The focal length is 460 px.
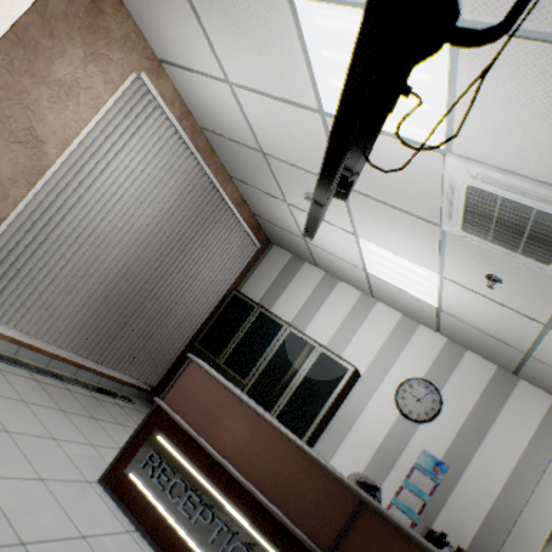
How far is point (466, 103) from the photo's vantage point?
2.65m

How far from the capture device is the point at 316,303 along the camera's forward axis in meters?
7.29

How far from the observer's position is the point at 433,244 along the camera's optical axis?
4.36 meters

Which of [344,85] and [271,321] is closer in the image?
[344,85]

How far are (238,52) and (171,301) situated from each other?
12.2 feet

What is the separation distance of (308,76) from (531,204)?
1674 mm

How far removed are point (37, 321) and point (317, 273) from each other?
14.0 feet

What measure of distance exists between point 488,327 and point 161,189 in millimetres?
3968

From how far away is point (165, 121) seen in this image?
15.7 ft

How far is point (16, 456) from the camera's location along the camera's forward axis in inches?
117

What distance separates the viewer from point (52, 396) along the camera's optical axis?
4.41m

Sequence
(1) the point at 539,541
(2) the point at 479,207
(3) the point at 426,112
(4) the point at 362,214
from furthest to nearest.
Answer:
(1) the point at 539,541 > (4) the point at 362,214 > (2) the point at 479,207 > (3) the point at 426,112

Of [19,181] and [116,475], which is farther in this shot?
[19,181]

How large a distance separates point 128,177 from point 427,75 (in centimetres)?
323

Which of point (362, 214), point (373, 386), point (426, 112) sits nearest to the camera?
point (426, 112)

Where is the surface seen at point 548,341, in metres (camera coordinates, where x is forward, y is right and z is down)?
(4.70, 2.58, 0.62)

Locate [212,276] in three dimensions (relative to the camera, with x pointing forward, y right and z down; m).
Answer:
(6.80, -0.97, -0.02)

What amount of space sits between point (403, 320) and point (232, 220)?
2.84 metres

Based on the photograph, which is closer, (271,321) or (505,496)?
(505,496)

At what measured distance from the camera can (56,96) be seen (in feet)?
12.5

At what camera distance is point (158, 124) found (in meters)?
4.67

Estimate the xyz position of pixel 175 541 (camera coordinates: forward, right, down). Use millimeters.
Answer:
(3172, -705, 1819)

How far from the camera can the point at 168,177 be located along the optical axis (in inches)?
202
